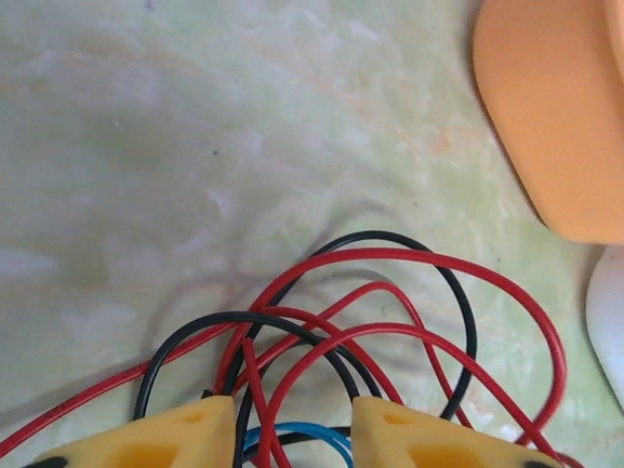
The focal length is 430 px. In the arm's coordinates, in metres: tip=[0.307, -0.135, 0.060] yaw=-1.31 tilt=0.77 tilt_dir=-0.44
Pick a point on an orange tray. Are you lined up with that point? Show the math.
Orange tray: at (547, 119)
Where the gripper would land if lowered vertically: (219, 360)
Gap right in the picture ≈ 0.132 m
Gap up in the picture ≈ 0.093 m
Picture right, in the arm's axes = (cos(yaw), sin(yaw)) = (cos(-1.31), sin(-1.31)) = (0.258, -0.966)
Picture up, in the arm's axes = (-sin(yaw), cos(yaw)) = (0.966, 0.258)
Move = gap right · picture right + gap up · picture up = 0.132 · (0.258, -0.966) + 0.093 · (0.966, 0.258) = (0.124, -0.104) m
Target = tip + move = (0.307, -0.135) + (0.124, -0.104) = (0.431, -0.239) m
Distance to move = √(0.124² + (-0.104)²) = 0.162 m
Lined up (within 0.02 m)? 0.162 ≥ 0.02, so no
